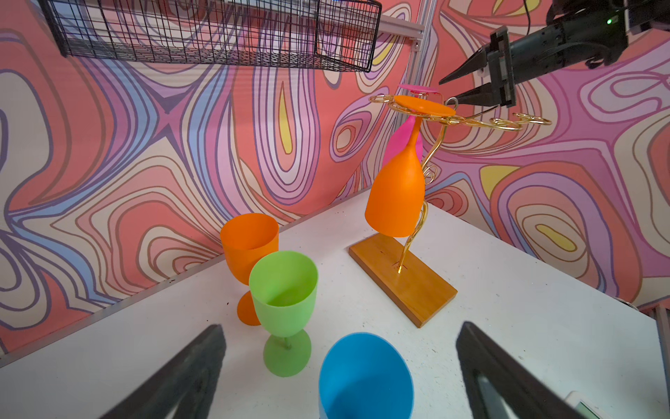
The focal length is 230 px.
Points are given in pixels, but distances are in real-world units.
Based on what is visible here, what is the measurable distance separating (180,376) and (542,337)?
23.42 inches

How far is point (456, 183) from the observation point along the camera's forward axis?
77.4 cm

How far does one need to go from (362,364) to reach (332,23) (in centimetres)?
60.6

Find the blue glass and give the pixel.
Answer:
(365, 374)

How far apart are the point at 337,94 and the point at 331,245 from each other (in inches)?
14.51

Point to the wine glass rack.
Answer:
(417, 290)

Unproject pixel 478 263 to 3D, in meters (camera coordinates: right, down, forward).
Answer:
(0.350, 0.132, 0.580)

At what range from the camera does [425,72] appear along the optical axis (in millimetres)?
743

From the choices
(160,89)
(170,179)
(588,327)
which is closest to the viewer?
(160,89)

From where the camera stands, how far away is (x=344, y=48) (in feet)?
1.87

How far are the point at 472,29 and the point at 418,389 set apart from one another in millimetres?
781

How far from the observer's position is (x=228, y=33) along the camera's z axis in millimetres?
400

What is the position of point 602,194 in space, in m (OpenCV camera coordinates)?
(0.606, -0.024, 0.533)

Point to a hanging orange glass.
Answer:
[397, 196]

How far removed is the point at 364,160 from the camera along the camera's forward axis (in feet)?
2.65

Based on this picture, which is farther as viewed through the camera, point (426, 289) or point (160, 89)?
point (426, 289)

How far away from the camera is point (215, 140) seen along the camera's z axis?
0.45m

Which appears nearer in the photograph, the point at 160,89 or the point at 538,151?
the point at 160,89

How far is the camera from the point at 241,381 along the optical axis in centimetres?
34.1

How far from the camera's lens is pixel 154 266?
0.46m
